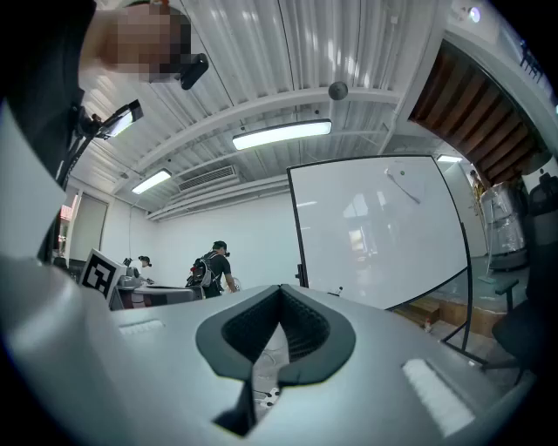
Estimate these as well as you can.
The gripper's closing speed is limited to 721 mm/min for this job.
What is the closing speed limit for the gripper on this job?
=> The gripper's closing speed is limited to 721 mm/min.
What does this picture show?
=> A fisheye view past a gripper's dark jaws shows a white room with a large whiteboard, ceiling lights and a few people.
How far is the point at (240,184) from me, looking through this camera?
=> 2.42 m.
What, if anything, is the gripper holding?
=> Nothing clearly visible
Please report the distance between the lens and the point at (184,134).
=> 1.30 m.
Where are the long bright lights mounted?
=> On the ceiling
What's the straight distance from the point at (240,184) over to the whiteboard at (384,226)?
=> 2.37 m.
